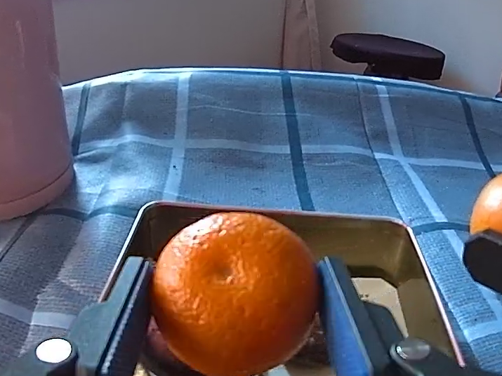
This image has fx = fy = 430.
| nearest to cam (the rectangular metal tray located at <376, 247>|the large round orange located at <236, 285>) | large round orange |
| the large round orange located at <236, 285> breadth (cm) | 4.5 |
